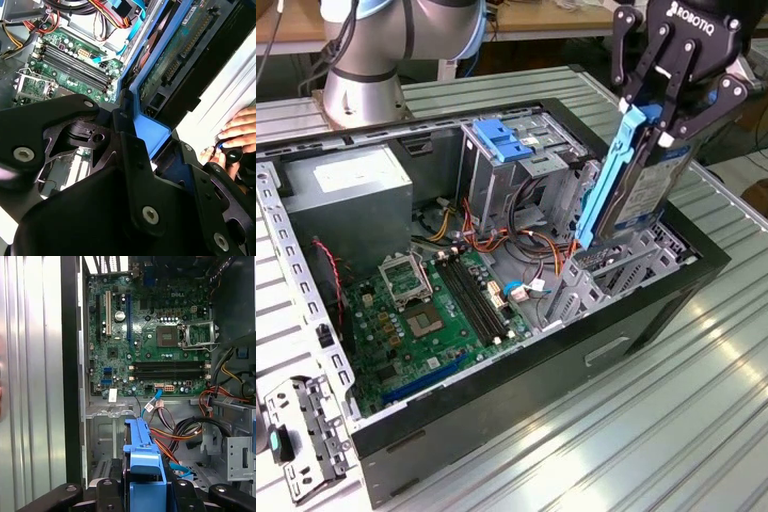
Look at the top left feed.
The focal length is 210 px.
Q1. What's the camera-distance offset of pixel (118,74) beyond pixel (170,240)? [meters] Round it.
A1. 0.34 m

Q2. Could you estimate how far pixel (96,240) is from the camera? [meters] Round it.
A2. 0.06 m

Q3. Depth-wise, which is further back, pixel (184,160) or pixel (211,91)?
A3. Pixel (211,91)

Q4. How far back from the lens is pixel (112,214)? [meters] Round it.
A4. 0.07 m

Q5. Camera distance of pixel (54,183)? [meters] Round it.
A5. 0.40 m

Q6. Using depth, how far is pixel (112,214) from pixel (211,91)? [meters] Round it.
A6. 0.44 m

